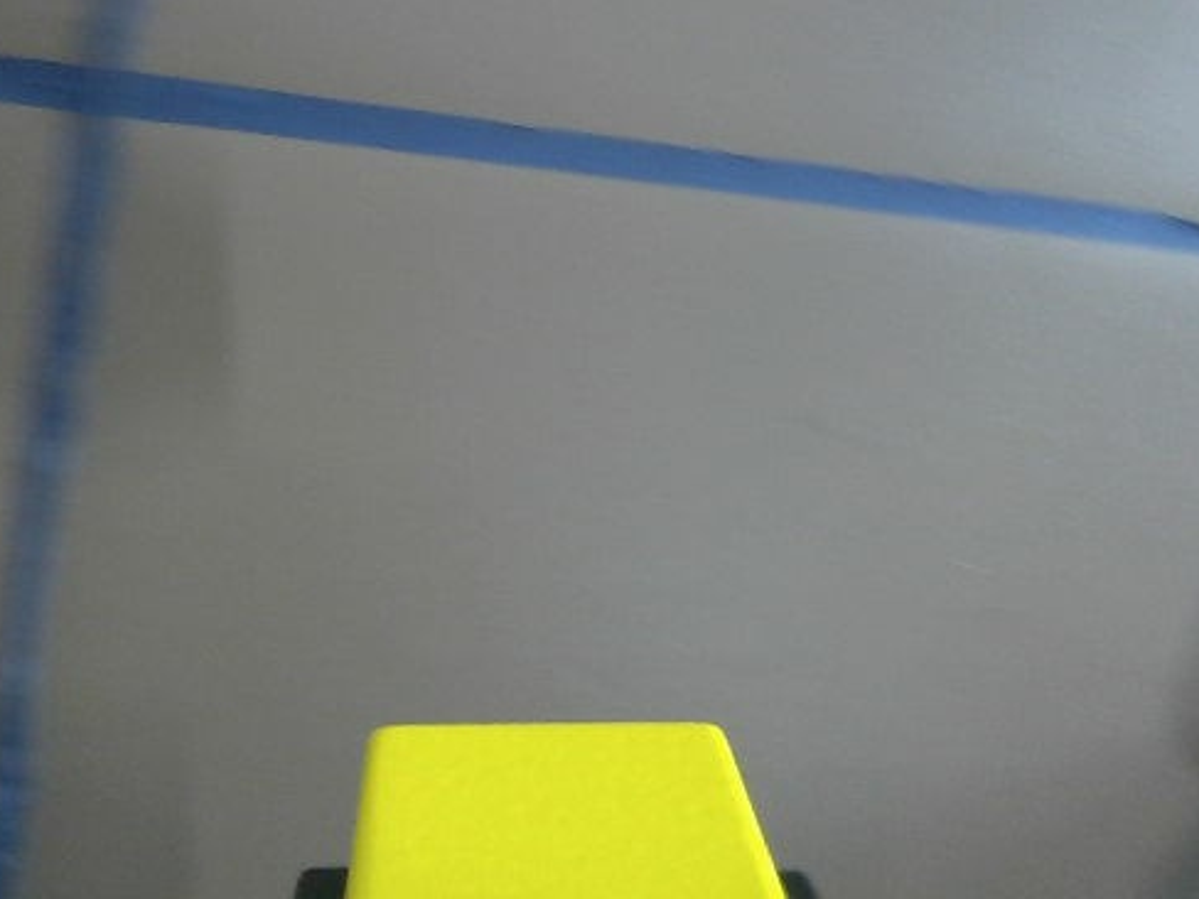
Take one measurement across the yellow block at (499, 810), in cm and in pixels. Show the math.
Actual span ≈ 4.8 cm
Opposite edges: (359, 810), (753, 810)
Span in pixels = 753 - 359 = 394 px
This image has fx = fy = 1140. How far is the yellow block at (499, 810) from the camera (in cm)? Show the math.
Depth = focal length * actual span / span in pixels = 1140 * 4.8 / 394 = 13.9 cm
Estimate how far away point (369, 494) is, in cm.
26.8
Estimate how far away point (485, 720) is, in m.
0.286
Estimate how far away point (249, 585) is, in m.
0.265
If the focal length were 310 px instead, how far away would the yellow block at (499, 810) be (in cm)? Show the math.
Depth = focal length * actual span / span in pixels = 310 * 4.8 / 394 = 3.8 cm
